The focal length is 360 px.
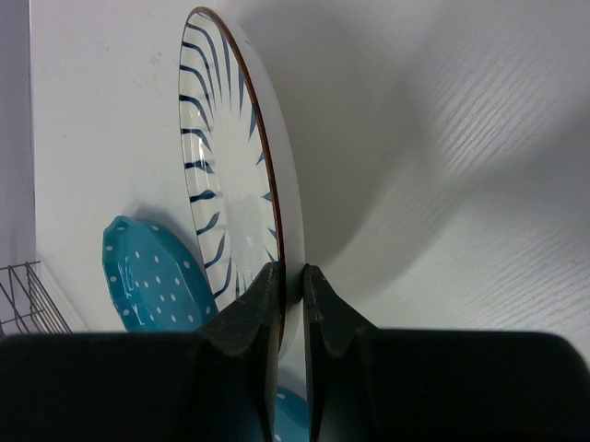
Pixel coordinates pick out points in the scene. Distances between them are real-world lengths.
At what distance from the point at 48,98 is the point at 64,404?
1.779 feet

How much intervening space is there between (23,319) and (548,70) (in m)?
1.104

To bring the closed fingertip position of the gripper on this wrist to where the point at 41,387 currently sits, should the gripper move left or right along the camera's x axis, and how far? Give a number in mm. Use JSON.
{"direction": "left", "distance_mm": 21}

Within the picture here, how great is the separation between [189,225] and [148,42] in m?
0.156

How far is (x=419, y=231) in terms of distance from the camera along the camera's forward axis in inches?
7.61

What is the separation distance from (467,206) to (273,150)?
103 millimetres

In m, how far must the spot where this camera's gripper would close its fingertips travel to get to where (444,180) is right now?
0.090

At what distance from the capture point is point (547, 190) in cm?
15.2

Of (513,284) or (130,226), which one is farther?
(130,226)

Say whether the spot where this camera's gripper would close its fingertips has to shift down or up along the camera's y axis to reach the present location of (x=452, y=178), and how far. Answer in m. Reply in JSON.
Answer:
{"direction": "up", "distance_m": 0.041}

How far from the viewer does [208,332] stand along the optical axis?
77 millimetres

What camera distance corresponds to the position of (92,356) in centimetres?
3.2

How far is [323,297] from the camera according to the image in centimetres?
10.2

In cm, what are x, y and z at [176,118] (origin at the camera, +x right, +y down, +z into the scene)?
(-9.5, -8.4, 29.9)

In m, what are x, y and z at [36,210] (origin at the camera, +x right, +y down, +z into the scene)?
(-0.447, -0.016, 0.629)

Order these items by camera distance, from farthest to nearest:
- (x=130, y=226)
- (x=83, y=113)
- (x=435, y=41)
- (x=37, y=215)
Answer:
(x=37, y=215)
(x=83, y=113)
(x=130, y=226)
(x=435, y=41)

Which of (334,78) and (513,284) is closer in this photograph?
(513,284)

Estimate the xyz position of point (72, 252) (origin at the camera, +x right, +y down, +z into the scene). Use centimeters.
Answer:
(-35.0, 5.3, 57.4)

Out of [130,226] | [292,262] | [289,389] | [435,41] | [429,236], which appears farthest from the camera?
[130,226]

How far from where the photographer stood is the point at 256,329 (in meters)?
0.079

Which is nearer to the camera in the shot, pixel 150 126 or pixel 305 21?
pixel 305 21

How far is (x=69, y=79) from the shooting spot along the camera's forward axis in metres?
0.403

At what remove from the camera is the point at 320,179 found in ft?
0.736

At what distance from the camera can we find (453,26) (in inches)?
6.14

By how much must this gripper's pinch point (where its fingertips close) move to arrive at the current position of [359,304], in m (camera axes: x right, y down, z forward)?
(0.043, 0.034, 0.085)

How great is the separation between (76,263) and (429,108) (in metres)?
0.588

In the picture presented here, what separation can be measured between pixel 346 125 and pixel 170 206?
0.686 ft
